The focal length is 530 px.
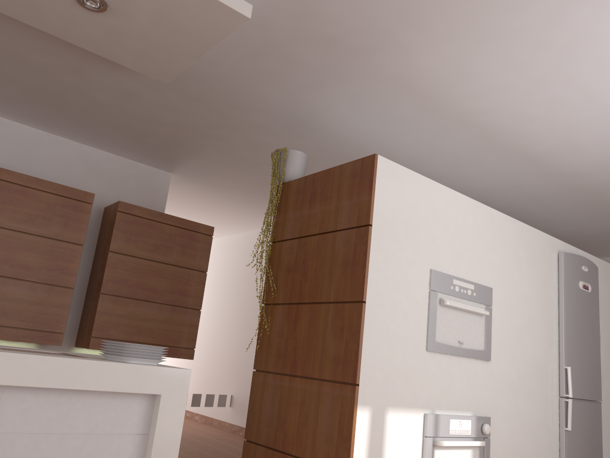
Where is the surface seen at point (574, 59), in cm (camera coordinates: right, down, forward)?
(136, -85, 267)

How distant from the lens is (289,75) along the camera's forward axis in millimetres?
3118

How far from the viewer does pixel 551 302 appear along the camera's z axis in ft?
12.6

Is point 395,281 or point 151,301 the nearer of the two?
point 395,281

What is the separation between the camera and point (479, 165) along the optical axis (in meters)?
4.09

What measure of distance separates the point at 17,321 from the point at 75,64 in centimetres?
187

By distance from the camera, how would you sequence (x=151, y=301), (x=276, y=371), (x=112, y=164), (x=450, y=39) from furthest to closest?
(x=112, y=164) > (x=151, y=301) > (x=276, y=371) > (x=450, y=39)

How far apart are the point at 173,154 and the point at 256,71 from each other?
1730 millimetres

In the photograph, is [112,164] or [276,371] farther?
[112,164]

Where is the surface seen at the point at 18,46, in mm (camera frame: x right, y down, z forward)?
(-1704, -1085, 3138)

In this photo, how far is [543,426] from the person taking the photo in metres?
3.56

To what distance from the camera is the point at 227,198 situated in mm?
5680

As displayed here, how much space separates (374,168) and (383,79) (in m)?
0.59

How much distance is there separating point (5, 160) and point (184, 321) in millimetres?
1933

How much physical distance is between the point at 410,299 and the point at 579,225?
3.23 m

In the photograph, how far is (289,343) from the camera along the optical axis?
119 inches

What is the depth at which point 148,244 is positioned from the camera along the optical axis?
4.46 meters

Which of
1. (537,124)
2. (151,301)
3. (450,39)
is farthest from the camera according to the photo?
(151,301)

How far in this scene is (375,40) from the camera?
8.86 ft

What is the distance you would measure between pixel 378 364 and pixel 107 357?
1.30 m

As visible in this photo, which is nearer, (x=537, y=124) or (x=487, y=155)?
(x=537, y=124)

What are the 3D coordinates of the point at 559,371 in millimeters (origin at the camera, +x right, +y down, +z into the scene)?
(1818, 1017, 3780)

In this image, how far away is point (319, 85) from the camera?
10.5ft
